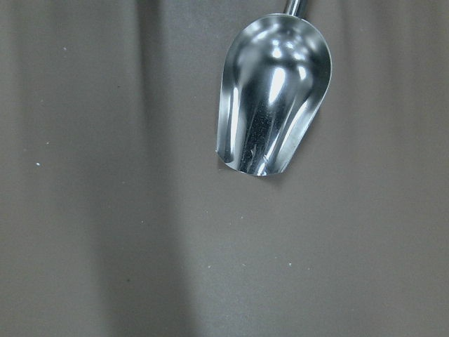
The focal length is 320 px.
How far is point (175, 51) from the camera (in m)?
0.326
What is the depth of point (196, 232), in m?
0.331
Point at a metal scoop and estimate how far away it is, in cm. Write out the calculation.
Location: (278, 66)
Edge pixels: (223, 73), (323, 98)
Size in the image = sqrt((323 - 223)^2 + (98 - 73)^2) = 103 px
Actual size ≈ 9.4 cm
Depth = focal length * actual size / size in the image = 320 * 9.4 / 103 = 29.2 cm
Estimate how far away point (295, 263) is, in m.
0.334
